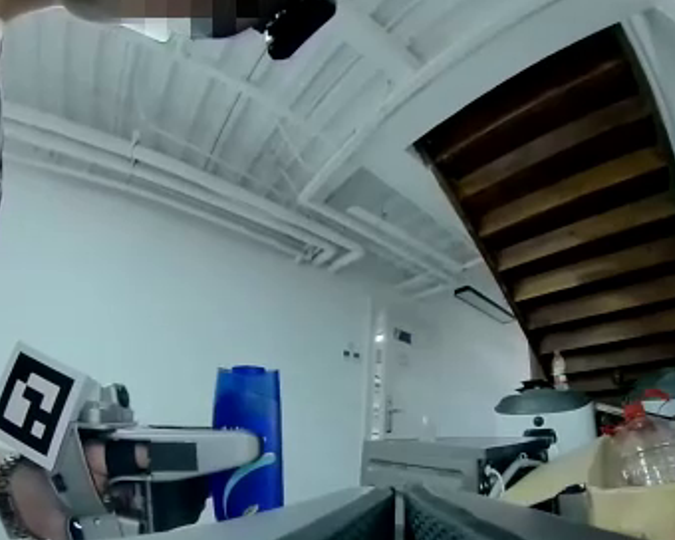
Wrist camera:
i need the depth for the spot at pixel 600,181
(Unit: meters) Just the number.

1.20

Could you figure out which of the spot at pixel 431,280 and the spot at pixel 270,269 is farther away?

spot at pixel 431,280

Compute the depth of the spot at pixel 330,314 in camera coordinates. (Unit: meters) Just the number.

2.60

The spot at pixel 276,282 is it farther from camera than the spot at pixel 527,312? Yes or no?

yes

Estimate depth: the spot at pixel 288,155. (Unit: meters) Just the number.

2.11

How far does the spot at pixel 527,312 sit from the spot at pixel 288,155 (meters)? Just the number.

2.04

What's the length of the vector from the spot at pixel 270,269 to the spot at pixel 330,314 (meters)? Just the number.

0.63

